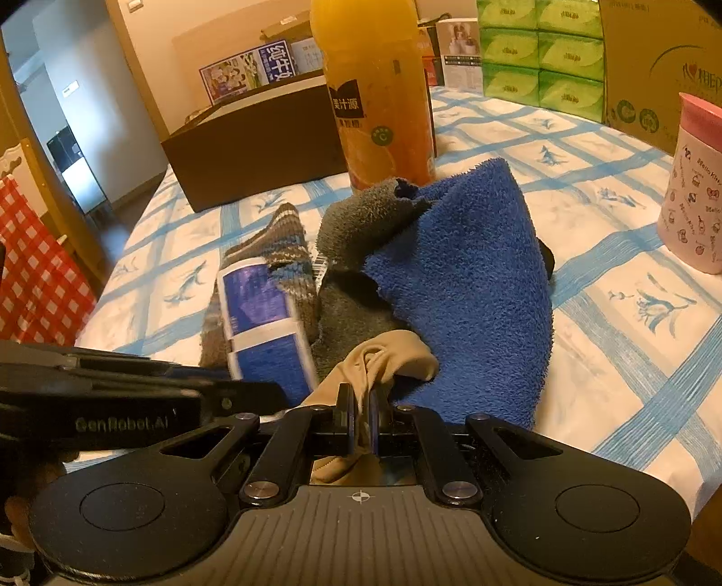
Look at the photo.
- the surface at x=568, y=319 camera depth (mm): 184
- the surface at x=227, y=405 vs the surface at x=265, y=259 nearer: surface at x=227, y=405
- range to the surface at x=321, y=431 (mm): 104
- depth of the surface at x=484, y=211 (mm): 143
- the surface at x=431, y=436 observed depth (mm): 84
- distance the surface at x=265, y=259 to the surface at x=615, y=126 (mm): 600
